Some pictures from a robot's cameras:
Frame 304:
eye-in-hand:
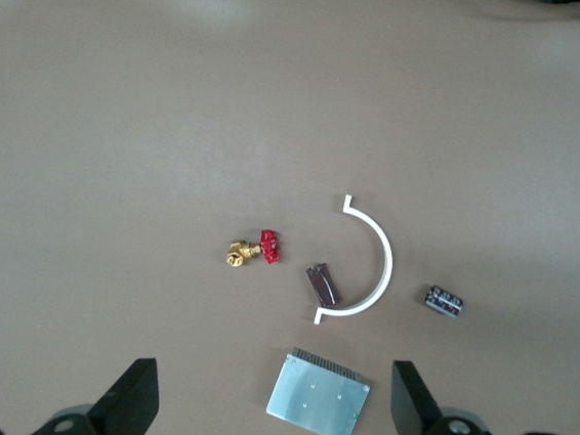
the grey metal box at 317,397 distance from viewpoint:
57.5 cm
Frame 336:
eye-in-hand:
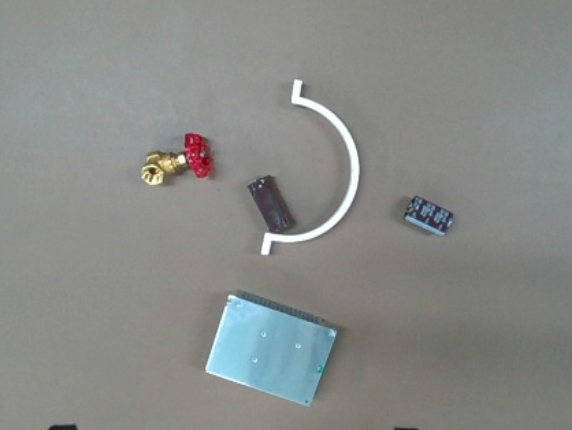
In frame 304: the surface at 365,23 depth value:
59.1 cm
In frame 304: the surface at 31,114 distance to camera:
65.0 cm
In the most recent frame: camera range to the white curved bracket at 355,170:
59.8 cm
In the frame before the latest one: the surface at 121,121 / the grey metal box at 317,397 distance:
52.1 cm
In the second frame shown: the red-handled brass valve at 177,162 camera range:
59.6 cm
